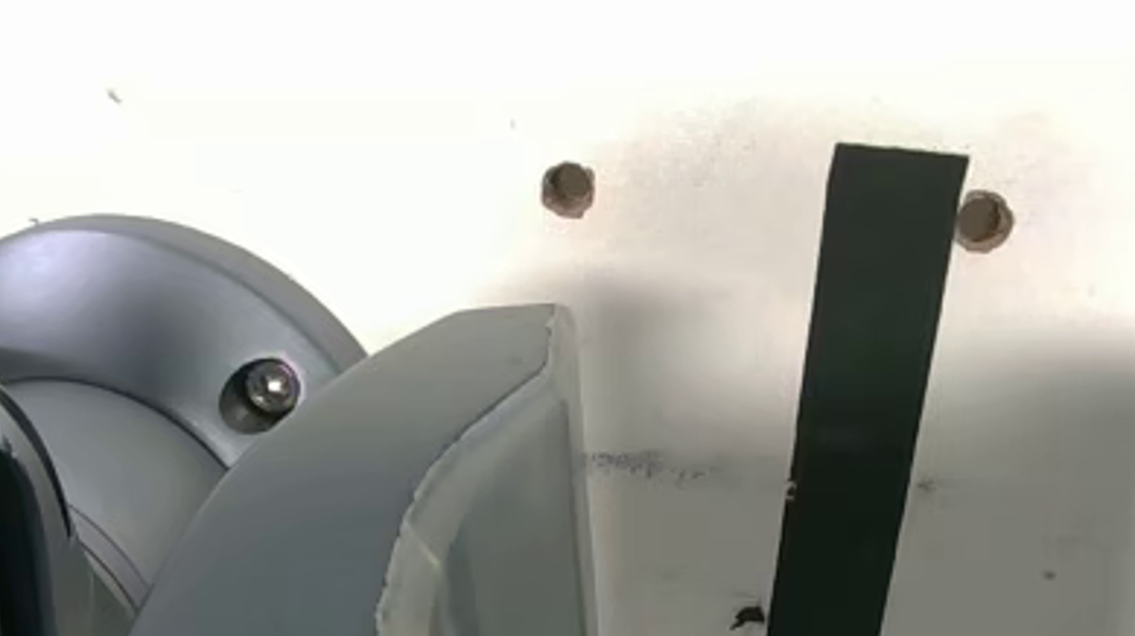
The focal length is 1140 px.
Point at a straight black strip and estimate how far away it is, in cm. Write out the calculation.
Position in the image: (856, 450)
Endpoints: (794, 447), (912, 468)
Size in pixels = sqrt((912 - 794)**2 + (468 - 447)**2) = 120 px
Physical size ~ 2.0 cm
Distance = focal length * physical size / size in pixels = 1140 * 2.0 / 120 = 19.0 cm
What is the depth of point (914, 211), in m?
0.174
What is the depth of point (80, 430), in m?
0.171
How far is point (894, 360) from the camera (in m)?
0.184
